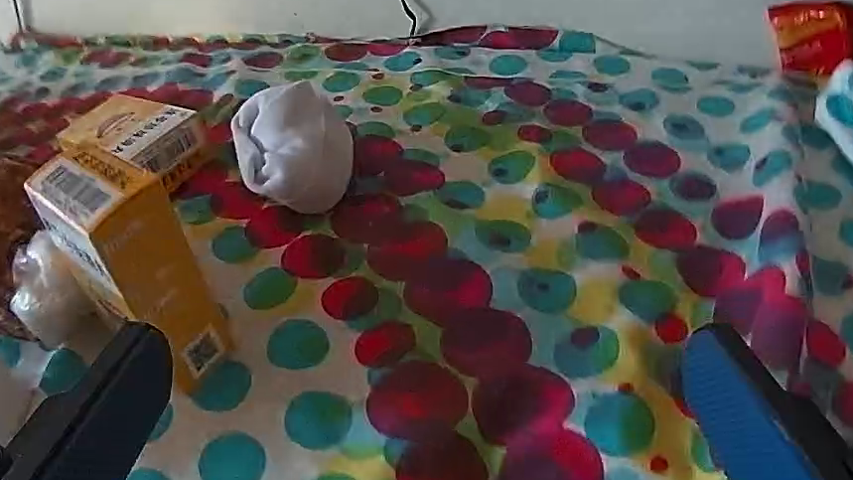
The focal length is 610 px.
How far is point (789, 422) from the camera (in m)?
0.070
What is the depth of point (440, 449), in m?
0.183
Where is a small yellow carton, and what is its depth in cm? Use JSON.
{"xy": [106, 210], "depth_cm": 16.0}
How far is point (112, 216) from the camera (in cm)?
16.1
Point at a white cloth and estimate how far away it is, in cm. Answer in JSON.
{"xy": [293, 137], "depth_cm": 27.1}
